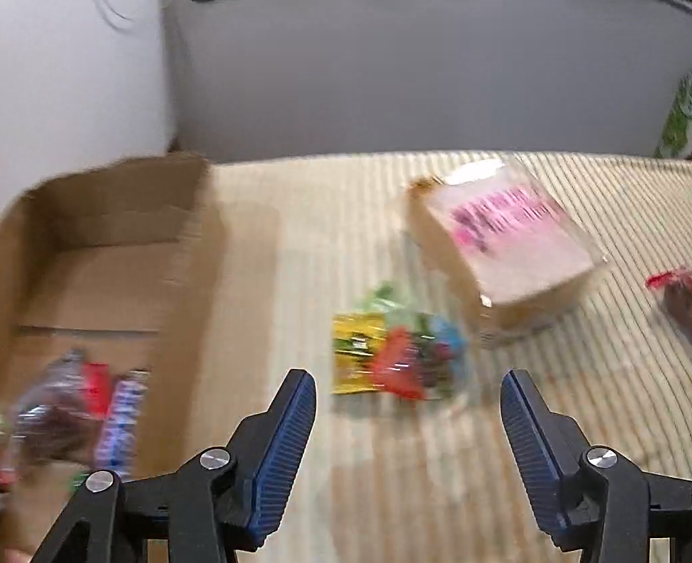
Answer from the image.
Query: Given the point at (519,318) and the point at (335,263), return the one farther from the camera.
A) the point at (335,263)
B) the point at (519,318)
Result: A)
Query: What's the camera depth reading for the point at (574,251)?
A) 0.066 m
B) 0.117 m
C) 0.037 m
D) 0.209 m
Result: D)
Query: ok so the point at (517,60) and the point at (76,367), which one is further away from the camera in this shot
A) the point at (76,367)
B) the point at (517,60)
Result: B)
Query: What's nearer the camera in this picture, the point at (116,410) or the point at (578,383)?
A) the point at (578,383)
B) the point at (116,410)
Result: B)
Query: Not the pixel distance, the real one: how far is the point at (574,251) from the point at (578,383)?
A) 0.162 m
B) 0.353 m
C) 0.765 m
D) 0.075 m
Result: D)
